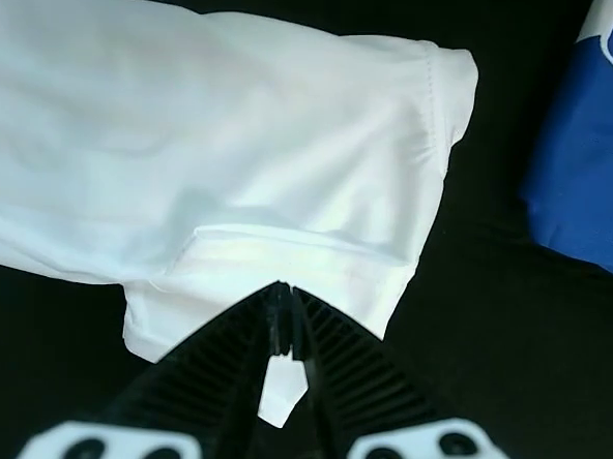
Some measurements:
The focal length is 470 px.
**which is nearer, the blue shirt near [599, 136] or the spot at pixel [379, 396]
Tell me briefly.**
The spot at pixel [379, 396] is closer.

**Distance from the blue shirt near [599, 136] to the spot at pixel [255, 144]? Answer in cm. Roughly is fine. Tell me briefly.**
Just about 17cm.

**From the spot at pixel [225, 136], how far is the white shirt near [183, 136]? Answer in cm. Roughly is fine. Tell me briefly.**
roughly 2cm

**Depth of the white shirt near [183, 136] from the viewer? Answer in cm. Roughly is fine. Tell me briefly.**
It's 23cm away.

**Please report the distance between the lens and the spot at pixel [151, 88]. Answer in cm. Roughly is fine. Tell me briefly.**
About 23cm.

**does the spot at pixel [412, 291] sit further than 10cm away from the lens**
yes

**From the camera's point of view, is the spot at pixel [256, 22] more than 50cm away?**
no

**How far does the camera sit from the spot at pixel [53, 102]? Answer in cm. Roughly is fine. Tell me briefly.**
23cm.

